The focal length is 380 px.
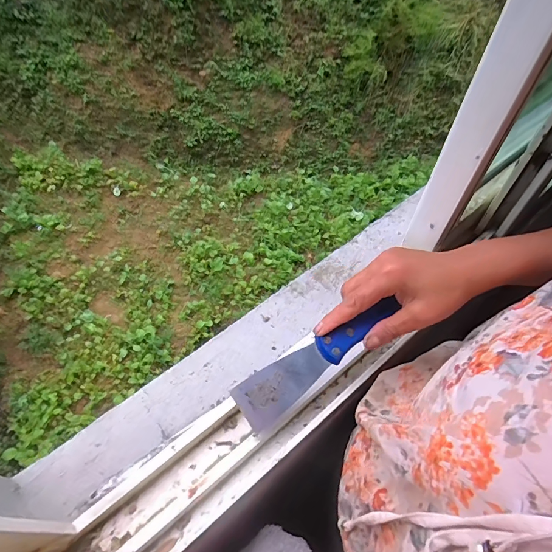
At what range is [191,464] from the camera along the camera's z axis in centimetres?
37.2

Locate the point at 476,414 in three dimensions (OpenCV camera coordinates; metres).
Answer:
(0.117, 0.081, 0.220)

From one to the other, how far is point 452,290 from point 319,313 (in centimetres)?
20.1

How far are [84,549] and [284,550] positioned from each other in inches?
7.00

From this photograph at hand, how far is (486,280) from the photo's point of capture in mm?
334

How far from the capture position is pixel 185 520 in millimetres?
344

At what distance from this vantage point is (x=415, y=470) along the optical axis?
0.809 feet

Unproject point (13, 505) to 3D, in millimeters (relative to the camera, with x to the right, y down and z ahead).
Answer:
(-250, 219, 358)

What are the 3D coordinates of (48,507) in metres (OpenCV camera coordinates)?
(-0.224, 0.228, 0.370)

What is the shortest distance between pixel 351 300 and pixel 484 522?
193 millimetres

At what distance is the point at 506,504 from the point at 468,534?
0.088 ft

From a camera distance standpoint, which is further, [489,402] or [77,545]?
[77,545]

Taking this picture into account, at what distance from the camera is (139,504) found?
351mm

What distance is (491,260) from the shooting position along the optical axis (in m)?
0.343

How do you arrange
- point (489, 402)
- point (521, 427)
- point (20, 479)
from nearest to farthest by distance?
1. point (521, 427)
2. point (489, 402)
3. point (20, 479)

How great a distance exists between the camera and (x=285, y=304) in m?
0.506

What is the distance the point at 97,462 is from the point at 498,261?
0.441 m

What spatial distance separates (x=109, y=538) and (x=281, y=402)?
193mm

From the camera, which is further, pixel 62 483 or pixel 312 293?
pixel 312 293

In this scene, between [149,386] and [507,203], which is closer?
[149,386]

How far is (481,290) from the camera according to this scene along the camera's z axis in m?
0.337

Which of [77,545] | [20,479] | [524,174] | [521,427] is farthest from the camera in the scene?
[524,174]

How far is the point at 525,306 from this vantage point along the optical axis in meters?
0.289
